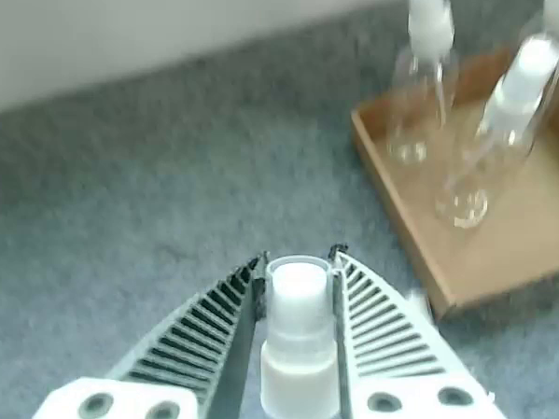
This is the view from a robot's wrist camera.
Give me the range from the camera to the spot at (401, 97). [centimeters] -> roughly 27.9 cm
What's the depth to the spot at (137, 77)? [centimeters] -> roughly 41.3 cm
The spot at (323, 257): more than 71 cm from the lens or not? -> nope
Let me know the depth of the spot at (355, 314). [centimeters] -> roughly 10.2 cm
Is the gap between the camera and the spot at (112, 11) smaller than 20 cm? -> nope
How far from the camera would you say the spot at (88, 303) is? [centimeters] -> roughly 33.8 cm
